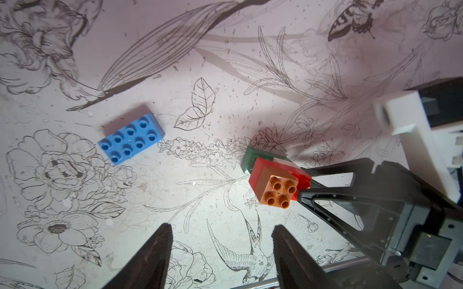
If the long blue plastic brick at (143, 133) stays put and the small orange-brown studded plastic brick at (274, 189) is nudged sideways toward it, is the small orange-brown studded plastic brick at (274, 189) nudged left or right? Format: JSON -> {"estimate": "left"}
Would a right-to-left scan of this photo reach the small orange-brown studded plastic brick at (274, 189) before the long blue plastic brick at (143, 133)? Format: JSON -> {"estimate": "yes"}
